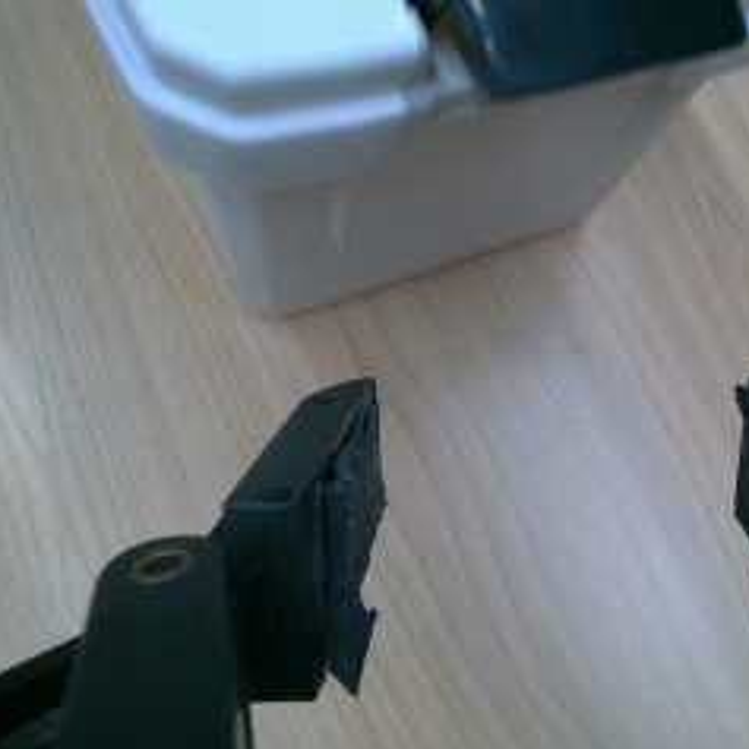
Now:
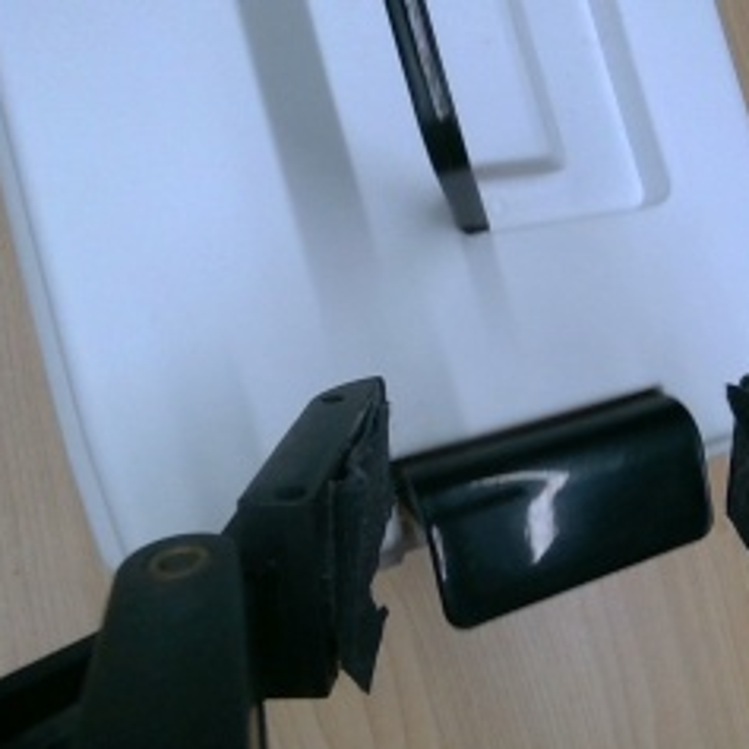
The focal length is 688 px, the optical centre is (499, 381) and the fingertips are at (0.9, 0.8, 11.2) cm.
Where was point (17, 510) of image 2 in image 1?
[63, 327]
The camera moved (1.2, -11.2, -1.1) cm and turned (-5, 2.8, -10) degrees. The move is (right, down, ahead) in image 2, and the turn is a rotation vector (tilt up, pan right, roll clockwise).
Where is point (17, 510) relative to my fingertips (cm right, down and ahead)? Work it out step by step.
Match in image 1: (63, 327)
Lens distortion: small
With the camera's turn undone = (63, 327) rotated by (5, -2.8, 10) degrees = (29, 181)
Disparity in y = 181 - 510 = -329 px
Pixels from centre = 181 - 381 = -200 px
Depth = (focal length * move down - pixels from centre * move ahead) / disparity = (688 * (-11.2) - (-200) * (-1.1)) / (-329) = (-7705.6 - 220) / (-329) = -7925.6 / (-329) = 24.1 cm
Right of the camera ≈ -17.1 cm
Down from the camera ≈ 4.6 cm
Offset = (right, down, depth) - fingertips = (-17.1, 4.6, 24.1) - (0.9, 0.8, 11.2) = (-18.0, 3.8, 12.9) cm
Between the fingers? no
